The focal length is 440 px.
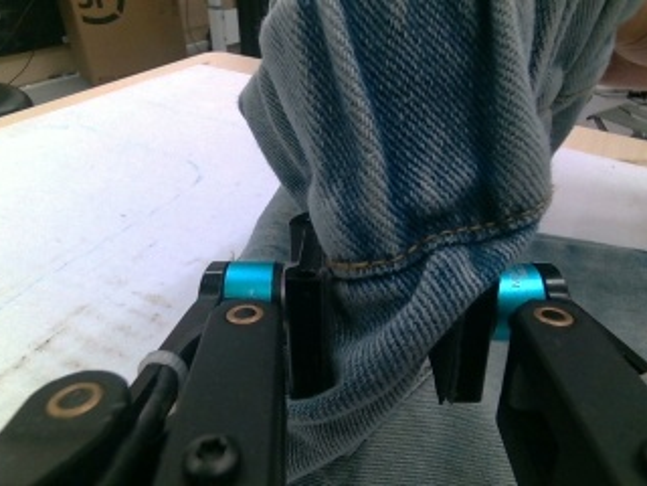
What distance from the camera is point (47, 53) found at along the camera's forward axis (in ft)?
7.624

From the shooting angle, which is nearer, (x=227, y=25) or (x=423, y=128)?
(x=423, y=128)

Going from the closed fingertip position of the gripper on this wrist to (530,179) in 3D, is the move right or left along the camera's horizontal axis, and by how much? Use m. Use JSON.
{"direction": "right", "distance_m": 0.025}

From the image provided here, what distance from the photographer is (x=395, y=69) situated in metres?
0.075

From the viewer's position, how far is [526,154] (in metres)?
0.077

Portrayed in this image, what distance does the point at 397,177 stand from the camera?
0.261ft

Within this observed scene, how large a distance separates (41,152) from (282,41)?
0.337 m

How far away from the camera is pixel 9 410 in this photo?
0.562 ft

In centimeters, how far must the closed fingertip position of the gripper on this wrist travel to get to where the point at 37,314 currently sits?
17.8

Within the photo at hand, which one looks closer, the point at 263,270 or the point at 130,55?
the point at 263,270

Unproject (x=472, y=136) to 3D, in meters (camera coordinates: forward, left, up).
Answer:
(0.078, -0.027, 0.019)

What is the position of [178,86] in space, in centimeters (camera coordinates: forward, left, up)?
(47.1, 15.4, 16.7)

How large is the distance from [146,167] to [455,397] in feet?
0.972

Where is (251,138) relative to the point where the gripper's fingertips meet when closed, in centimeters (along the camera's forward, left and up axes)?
(25.5, 7.2, 9.4)

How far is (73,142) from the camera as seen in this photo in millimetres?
355

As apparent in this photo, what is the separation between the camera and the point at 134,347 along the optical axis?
19.6 centimetres

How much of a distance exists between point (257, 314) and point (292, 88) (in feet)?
0.135

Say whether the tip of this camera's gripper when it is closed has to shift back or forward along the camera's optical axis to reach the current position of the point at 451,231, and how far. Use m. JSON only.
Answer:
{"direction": "back", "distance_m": 0.031}

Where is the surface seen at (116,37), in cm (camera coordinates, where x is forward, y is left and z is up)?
(225.2, 105.7, 105.0)

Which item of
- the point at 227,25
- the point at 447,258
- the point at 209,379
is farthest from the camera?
the point at 227,25

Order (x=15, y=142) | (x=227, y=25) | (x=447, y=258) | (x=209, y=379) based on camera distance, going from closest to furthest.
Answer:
(x=209, y=379) → (x=447, y=258) → (x=15, y=142) → (x=227, y=25)

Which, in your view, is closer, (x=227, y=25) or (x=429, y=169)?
(x=429, y=169)

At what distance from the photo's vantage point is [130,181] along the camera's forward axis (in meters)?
0.310

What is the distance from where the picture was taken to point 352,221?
0.082m

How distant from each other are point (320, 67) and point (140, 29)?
2.668 meters

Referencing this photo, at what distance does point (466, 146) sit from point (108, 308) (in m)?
0.193

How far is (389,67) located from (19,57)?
9.207 ft
